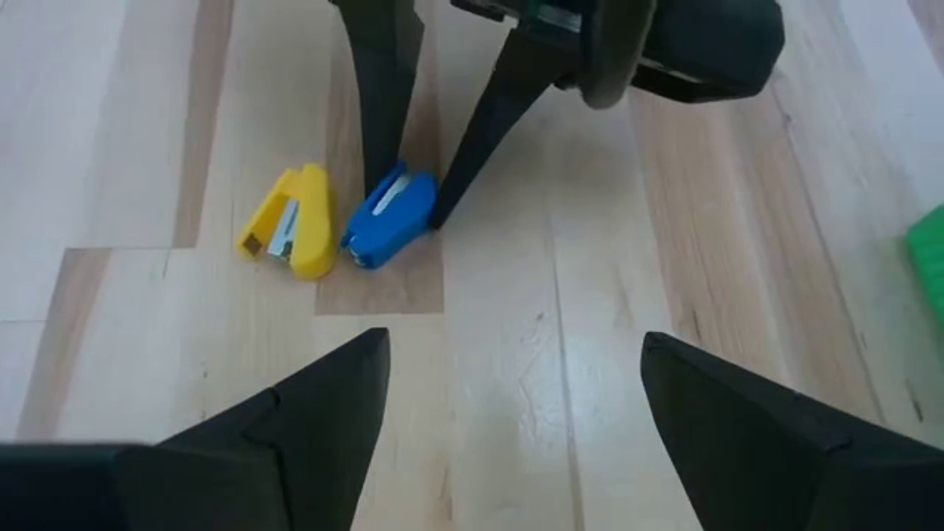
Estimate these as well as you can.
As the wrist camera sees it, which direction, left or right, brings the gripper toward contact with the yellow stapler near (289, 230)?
Left.
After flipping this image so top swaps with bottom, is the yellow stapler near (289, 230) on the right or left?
Left.
